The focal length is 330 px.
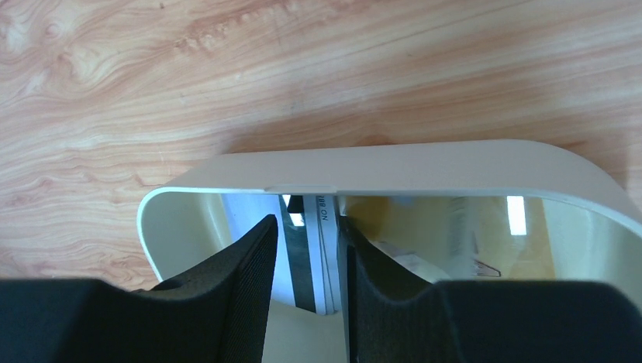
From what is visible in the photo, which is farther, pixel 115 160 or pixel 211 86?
pixel 115 160

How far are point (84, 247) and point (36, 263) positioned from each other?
11.9cm

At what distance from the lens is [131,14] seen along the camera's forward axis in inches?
6.03

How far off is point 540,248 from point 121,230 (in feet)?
0.858

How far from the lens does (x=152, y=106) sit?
175 millimetres

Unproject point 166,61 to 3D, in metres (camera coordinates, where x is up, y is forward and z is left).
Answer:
(0.057, 0.158, 0.074)

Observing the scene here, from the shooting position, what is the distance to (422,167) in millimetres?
102

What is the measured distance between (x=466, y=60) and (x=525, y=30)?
0.018 m

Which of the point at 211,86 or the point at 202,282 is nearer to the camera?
the point at 202,282

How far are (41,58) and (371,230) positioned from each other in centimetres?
21.4

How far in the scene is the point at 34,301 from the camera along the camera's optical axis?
0.032 m

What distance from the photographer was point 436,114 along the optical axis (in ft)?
0.392

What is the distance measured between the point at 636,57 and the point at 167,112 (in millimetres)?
186

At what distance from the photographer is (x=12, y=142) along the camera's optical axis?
25.3 centimetres

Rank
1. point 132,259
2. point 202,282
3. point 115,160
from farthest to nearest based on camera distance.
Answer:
point 132,259, point 115,160, point 202,282

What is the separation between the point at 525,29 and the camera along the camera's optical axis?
98 mm

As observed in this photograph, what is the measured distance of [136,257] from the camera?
256 millimetres

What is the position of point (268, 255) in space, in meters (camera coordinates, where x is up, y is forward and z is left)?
(-0.027, 0.122, 0.019)

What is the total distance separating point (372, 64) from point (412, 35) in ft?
0.054

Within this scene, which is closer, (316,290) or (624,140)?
(624,140)

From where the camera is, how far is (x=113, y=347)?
3.7 centimetres

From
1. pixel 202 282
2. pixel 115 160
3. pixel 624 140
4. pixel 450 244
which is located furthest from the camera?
pixel 115 160

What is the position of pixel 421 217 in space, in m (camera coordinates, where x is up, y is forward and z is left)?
(-0.015, 0.135, -0.041)
